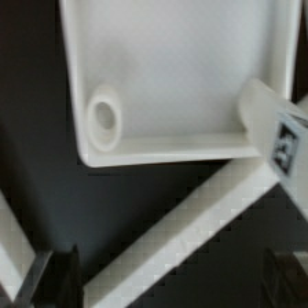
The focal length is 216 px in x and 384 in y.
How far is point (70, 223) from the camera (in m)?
0.265
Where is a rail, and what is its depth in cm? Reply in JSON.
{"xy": [193, 227], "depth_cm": 24.7}
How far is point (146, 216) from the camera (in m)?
0.273
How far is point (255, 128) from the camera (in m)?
0.214
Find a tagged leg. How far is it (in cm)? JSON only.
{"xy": [282, 131], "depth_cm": 17.6}
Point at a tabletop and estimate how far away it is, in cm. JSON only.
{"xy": [145, 206], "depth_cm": 26.9}
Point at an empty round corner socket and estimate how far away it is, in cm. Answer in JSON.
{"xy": [103, 121], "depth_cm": 23.1}
